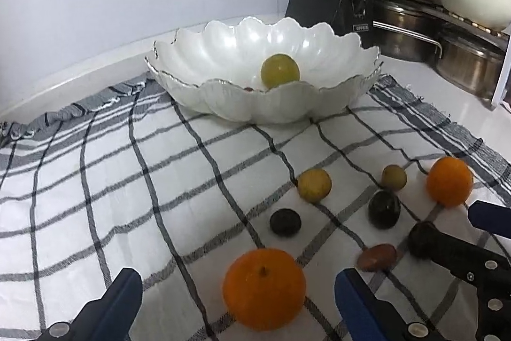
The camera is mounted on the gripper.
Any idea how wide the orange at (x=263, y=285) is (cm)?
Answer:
around 4.4 centimeters
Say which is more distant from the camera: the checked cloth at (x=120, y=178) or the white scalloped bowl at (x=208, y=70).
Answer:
the white scalloped bowl
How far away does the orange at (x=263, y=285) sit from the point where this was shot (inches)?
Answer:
around 5.4 inches
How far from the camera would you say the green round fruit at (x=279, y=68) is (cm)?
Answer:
around 30.8 centimeters
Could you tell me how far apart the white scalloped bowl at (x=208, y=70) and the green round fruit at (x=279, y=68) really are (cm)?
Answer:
around 12.1 centimeters
